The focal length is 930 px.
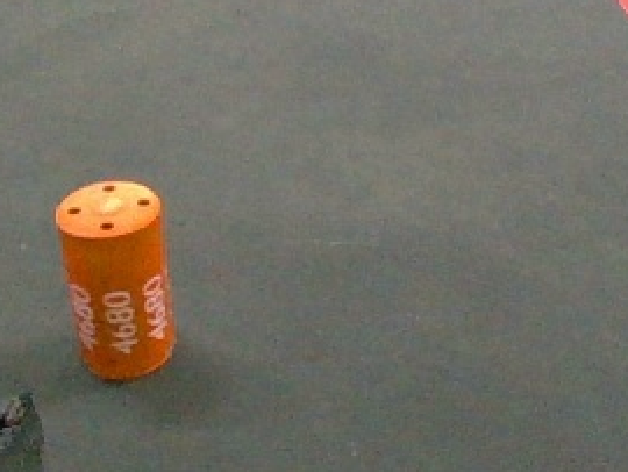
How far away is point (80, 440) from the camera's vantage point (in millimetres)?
395

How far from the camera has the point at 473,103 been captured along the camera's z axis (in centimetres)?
69.3

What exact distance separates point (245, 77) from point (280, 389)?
1.209ft

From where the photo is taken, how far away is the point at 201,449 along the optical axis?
391 mm

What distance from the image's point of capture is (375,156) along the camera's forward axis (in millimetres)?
614

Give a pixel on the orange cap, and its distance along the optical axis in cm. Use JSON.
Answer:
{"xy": [117, 280], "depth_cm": 39.6}

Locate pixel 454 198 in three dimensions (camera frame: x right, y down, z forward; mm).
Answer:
(86, -23, 567)

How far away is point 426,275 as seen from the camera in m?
0.496

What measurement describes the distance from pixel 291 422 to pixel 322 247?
0.137 m

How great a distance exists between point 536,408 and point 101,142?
358 mm

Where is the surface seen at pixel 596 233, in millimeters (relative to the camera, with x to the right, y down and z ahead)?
(162, -1, 532)

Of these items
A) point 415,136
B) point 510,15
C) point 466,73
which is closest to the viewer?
point 415,136

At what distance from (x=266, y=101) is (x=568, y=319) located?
31.7cm

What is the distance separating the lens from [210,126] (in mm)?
657

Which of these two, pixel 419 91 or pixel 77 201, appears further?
pixel 419 91

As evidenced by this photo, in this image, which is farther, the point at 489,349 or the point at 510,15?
the point at 510,15

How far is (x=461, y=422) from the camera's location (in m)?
0.403

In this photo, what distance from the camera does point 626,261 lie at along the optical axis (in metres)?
0.507
